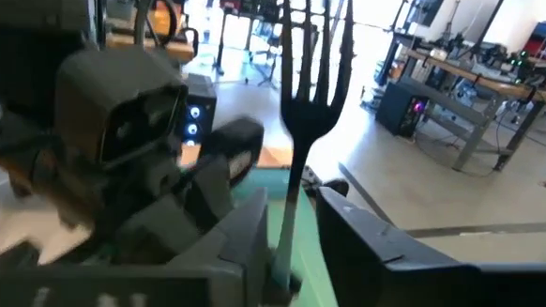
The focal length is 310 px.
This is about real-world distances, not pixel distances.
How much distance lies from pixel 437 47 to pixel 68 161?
4.089m

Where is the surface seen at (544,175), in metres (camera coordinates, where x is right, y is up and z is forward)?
(2.860, -0.228, 3.222)

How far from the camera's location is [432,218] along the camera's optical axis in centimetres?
214.8

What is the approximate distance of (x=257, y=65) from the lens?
4.344 m

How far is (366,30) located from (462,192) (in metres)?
2.668

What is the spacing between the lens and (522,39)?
12.799 feet

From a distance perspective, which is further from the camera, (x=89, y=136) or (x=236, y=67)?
(x=236, y=67)

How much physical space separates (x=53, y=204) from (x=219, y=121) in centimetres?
262.9

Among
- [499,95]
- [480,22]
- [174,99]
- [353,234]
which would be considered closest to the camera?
[353,234]

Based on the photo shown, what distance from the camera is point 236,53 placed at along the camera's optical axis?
4214mm

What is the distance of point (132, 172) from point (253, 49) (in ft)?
14.580

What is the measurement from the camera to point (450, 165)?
299.5 centimetres

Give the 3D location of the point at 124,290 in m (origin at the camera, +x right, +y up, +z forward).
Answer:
(-0.016, -0.015, 0.033)

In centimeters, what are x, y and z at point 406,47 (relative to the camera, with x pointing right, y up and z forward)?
(158.4, 125.7, 361.0)

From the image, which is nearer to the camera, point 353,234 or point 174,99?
point 353,234

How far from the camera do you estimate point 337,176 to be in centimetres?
242.4

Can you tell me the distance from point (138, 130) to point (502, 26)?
15.465 ft

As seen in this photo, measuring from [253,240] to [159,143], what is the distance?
0.376ft

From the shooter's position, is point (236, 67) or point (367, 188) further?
point (236, 67)

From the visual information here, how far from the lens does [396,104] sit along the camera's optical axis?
3.399 meters

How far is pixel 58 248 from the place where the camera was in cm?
36.5

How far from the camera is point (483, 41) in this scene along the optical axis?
3522 mm

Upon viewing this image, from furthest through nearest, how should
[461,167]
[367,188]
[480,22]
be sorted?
[480,22], [461,167], [367,188]
